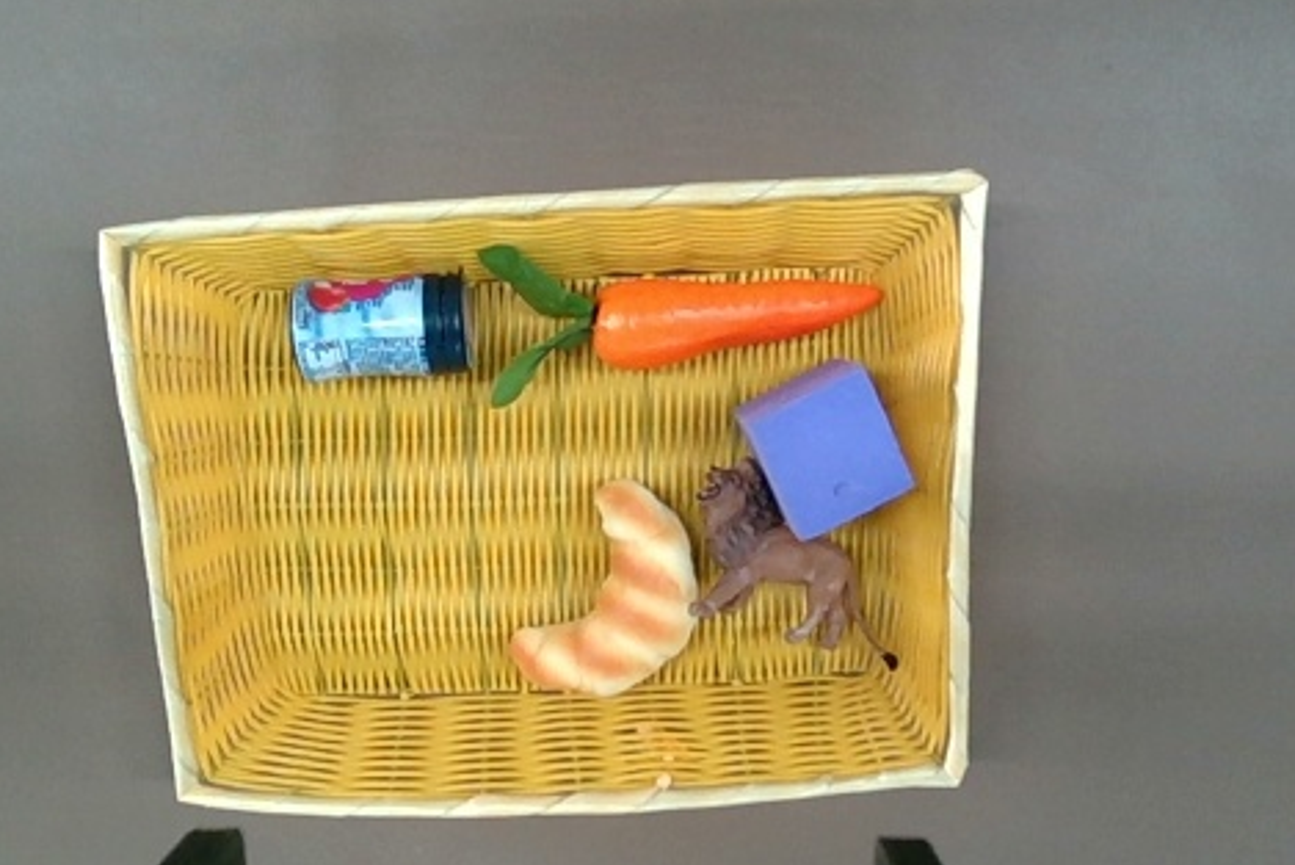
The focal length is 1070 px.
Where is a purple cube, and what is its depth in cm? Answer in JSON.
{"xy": [821, 438], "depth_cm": 48.6}
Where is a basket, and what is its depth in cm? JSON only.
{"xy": [354, 537], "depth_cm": 55.4}
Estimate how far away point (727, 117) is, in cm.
51.8
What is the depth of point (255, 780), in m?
0.532
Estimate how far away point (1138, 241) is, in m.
0.531
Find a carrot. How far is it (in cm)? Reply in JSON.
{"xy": [644, 321], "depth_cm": 50.0}
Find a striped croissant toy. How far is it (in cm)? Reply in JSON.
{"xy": [639, 625], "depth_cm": 52.8}
